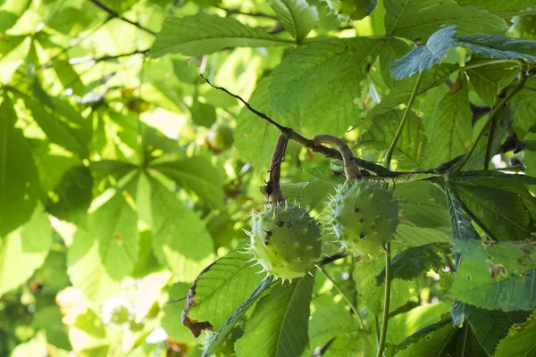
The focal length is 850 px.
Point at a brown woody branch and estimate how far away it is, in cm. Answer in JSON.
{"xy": [331, 152], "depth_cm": 61.4}
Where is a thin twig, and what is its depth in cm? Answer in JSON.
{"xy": [490, 119], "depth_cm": 63.4}
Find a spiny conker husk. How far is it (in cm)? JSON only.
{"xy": [285, 241], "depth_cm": 57.7}
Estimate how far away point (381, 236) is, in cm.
57.4
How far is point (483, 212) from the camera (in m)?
0.596
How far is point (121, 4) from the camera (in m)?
1.009
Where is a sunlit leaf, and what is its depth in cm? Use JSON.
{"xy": [210, 36], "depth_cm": 74.6}
